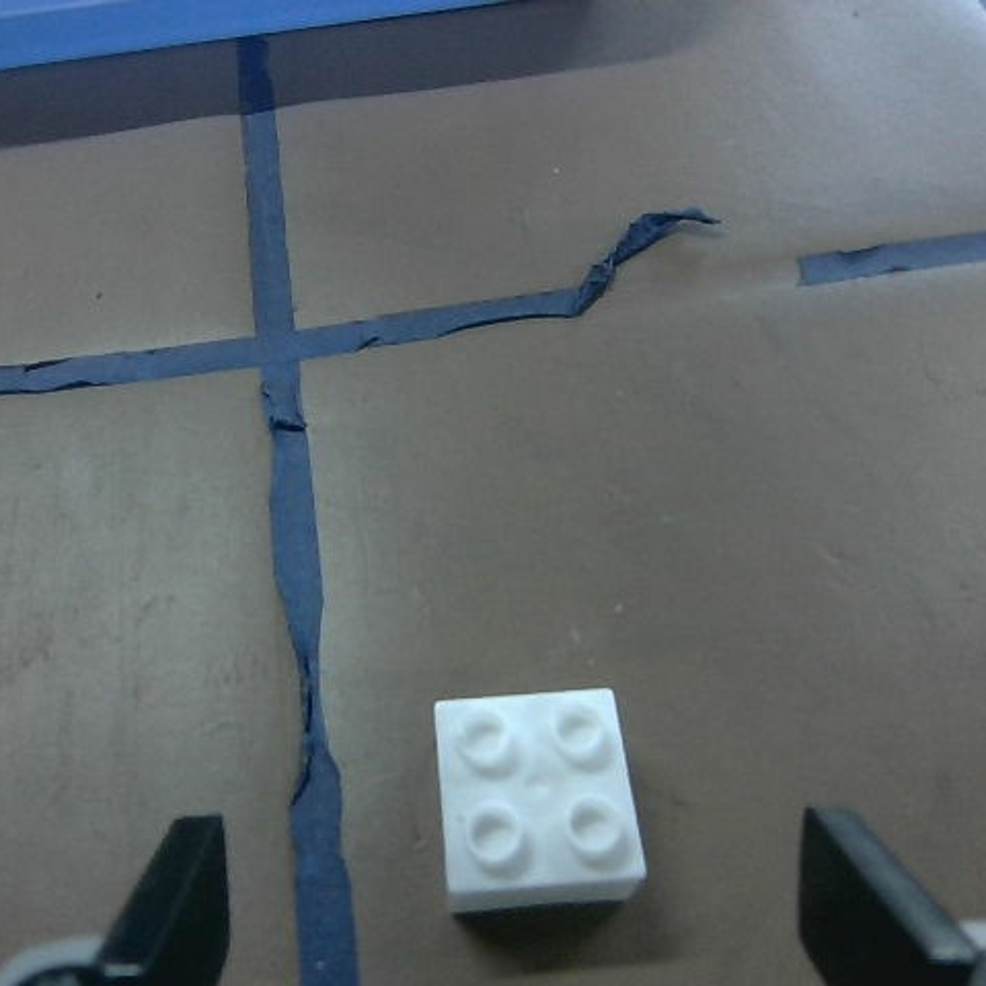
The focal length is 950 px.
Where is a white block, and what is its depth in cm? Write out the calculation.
Pixel: (541, 826)
Edges: (531, 696), (547, 903)
Span in pixels = √((547 − 531)² + (903 − 696)²) = 208 px
Physical span ≈ 3.2 cm
Depth = focal length × physical span / span in pixels = 950 × 3.2 / 208 = 14.6 cm
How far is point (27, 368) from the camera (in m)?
0.238
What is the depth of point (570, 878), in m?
0.148
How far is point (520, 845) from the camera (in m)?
0.149
